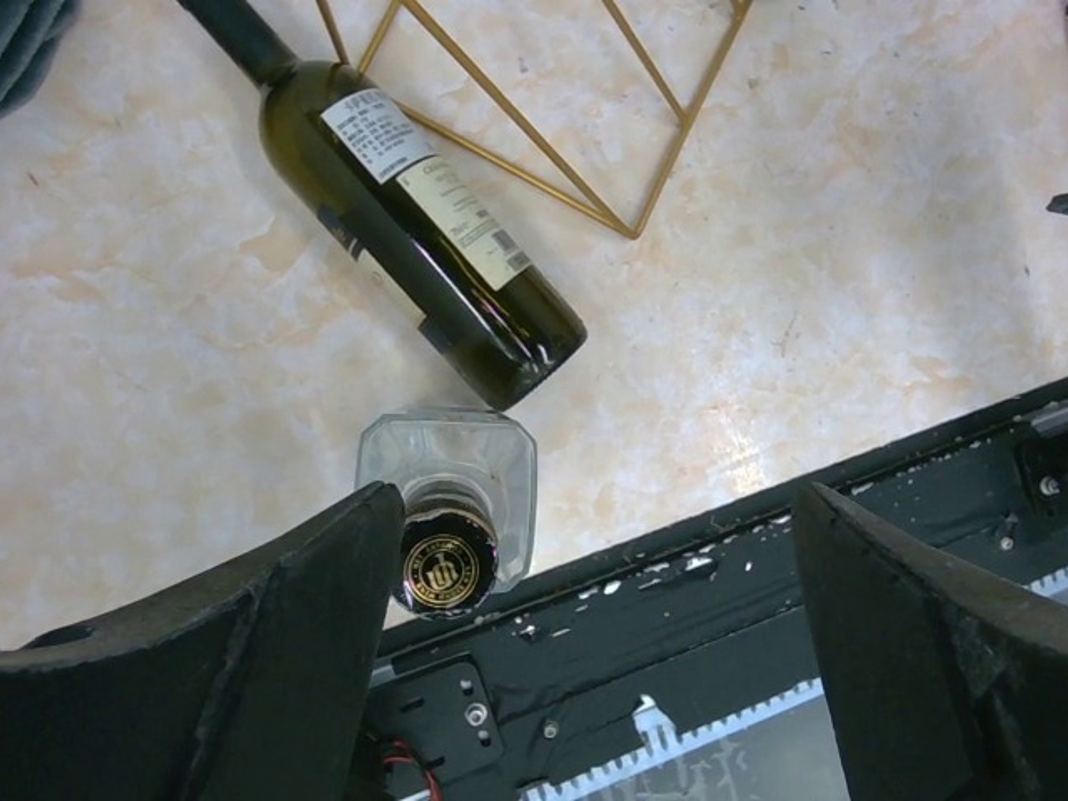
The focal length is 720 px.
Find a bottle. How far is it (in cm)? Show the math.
Location: (359, 162)
Opposite edges: (324, 224), (422, 137)
Apparent span = sqrt((422 - 324)^2 + (224 - 137)^2) = 131 px
Physical span ≈ 7.0 cm
Distance from the camera = focal length * physical span / apparent span = 720 * 7.0 / 131 = 38.5 cm
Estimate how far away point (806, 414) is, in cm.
49.8
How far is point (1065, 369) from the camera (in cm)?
53.6
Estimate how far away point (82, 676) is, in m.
0.057
